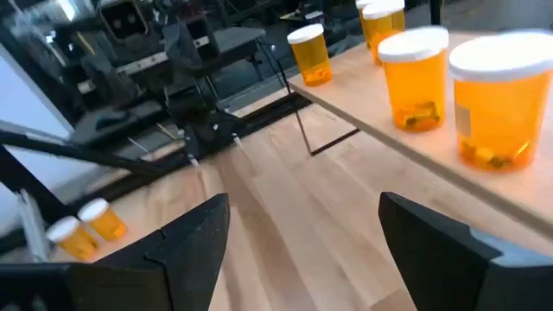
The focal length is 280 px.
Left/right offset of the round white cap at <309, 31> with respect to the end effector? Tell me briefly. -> Maybe 0.9 inches right.
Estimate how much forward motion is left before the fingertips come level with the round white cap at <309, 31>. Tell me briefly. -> Something like 11.1 inches.
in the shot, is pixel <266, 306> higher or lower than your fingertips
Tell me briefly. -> Pixel <266, 306> is lower in the shot.
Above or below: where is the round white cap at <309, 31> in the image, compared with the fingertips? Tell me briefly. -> The round white cap at <309, 31> appears above the fingertips in the image.
